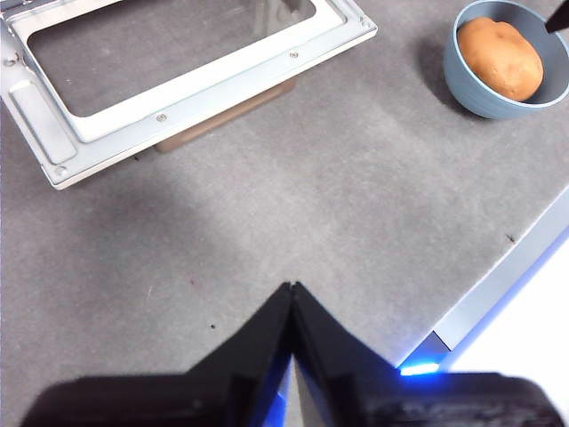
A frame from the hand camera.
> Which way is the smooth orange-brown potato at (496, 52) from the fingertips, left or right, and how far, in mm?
185 mm to the right.
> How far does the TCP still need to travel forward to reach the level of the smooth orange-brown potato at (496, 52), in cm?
About 29.1 cm.
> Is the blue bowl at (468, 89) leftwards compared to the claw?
No.
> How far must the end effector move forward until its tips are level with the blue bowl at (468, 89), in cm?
About 27.7 cm.
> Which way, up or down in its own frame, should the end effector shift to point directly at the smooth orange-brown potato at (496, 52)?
Up.
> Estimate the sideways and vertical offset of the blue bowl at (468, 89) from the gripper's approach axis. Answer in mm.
159 mm to the right, then 48 mm up.
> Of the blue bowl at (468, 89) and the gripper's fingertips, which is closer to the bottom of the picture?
The gripper's fingertips.
